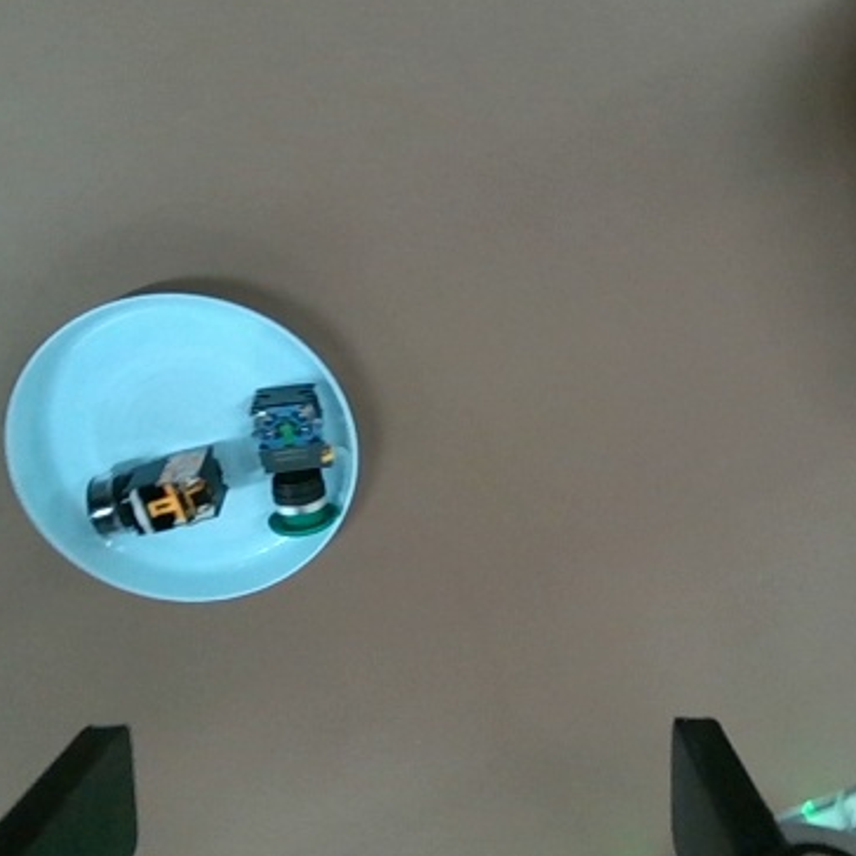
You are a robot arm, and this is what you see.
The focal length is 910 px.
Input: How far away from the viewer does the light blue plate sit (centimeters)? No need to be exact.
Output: 49 centimeters
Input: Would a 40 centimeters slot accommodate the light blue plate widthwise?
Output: yes
